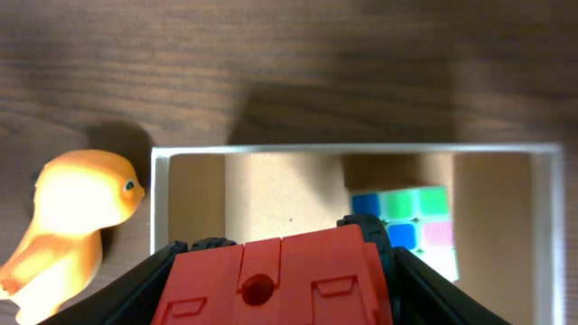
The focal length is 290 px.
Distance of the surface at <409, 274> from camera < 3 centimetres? No
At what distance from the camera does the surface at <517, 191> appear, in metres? 0.216 metres
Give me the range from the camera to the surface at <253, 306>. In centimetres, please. 6.3 centimetres
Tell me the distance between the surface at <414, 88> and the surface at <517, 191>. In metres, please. 0.109 metres
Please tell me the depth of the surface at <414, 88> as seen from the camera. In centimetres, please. 22.7 centimetres
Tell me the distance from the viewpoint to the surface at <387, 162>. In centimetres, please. 23.0 centimetres
